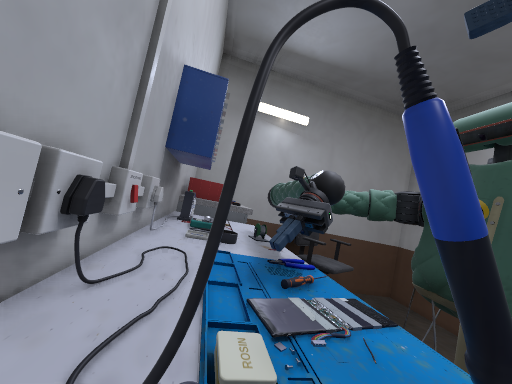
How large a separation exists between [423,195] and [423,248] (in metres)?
0.791

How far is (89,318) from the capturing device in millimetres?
206

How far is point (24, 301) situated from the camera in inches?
8.30

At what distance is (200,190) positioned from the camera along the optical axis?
137.4 cm

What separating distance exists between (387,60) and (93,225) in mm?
2632

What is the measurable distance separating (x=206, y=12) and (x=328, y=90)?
2.150 m

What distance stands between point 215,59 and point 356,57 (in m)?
1.385

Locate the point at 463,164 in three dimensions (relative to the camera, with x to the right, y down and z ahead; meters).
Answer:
(0.082, -0.011, 0.083)

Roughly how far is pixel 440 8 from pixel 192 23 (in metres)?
1.837

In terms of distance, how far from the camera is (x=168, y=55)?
21.65 inches

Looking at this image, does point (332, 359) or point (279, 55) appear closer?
point (332, 359)

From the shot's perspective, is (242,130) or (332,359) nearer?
(242,130)

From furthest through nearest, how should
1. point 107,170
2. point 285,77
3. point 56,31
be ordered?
point 285,77
point 107,170
point 56,31

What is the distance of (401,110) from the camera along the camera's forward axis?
109.98 inches

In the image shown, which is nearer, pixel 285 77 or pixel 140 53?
pixel 140 53

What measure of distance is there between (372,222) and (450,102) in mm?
1657

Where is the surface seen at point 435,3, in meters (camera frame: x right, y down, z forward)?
(1.245, -1.307, 1.448)

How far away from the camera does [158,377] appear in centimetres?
7.3

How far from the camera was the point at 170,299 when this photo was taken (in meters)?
0.270

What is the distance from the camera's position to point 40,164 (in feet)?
0.657

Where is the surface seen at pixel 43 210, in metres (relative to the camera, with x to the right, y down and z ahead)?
(-0.204, 0.018, 0.201)

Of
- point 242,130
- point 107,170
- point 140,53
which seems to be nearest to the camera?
point 242,130

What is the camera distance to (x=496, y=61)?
5.877ft
